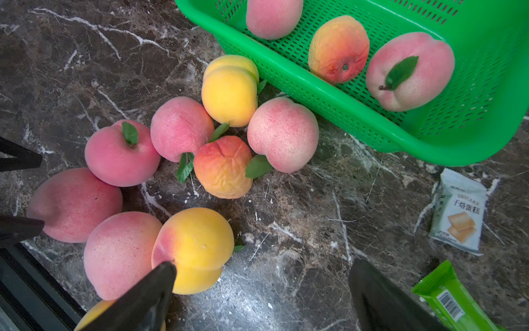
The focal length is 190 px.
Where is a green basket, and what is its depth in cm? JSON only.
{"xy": [452, 132], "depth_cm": 18.8}
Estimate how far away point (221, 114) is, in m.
0.22
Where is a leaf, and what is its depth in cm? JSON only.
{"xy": [129, 130], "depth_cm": 20.9}
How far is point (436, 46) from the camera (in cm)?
19.3
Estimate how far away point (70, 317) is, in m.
0.24
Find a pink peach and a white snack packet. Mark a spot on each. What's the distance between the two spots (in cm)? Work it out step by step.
Pink peach: at (124, 164), depth: about 20.9 cm
White snack packet: at (460, 203), depth: about 22.1 cm
Gap in the image plane: about 39.5 cm
Depth gap = 22.1 - 20.9 = 1.2 cm
Total distance = sqrt(gap in the image plane^2 + depth gap^2) = sqrt(39.5^2 + 1.2^2) = 39.5 cm
